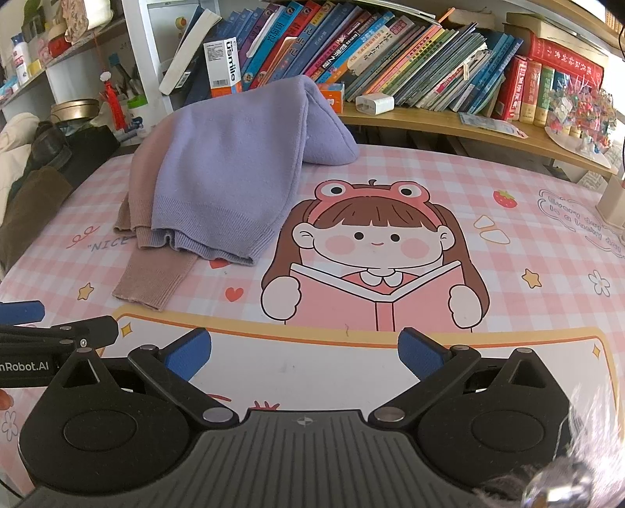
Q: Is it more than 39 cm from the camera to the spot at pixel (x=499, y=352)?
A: no
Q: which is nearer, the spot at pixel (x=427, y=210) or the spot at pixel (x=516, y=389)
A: spot at pixel (x=516, y=389)
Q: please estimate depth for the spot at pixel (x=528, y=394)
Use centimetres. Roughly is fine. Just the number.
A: 5
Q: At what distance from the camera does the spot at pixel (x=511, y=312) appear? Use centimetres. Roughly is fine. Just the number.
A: 21
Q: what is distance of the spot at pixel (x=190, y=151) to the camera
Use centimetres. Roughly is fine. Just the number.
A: 31
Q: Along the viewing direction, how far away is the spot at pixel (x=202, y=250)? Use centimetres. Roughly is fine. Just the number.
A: 28
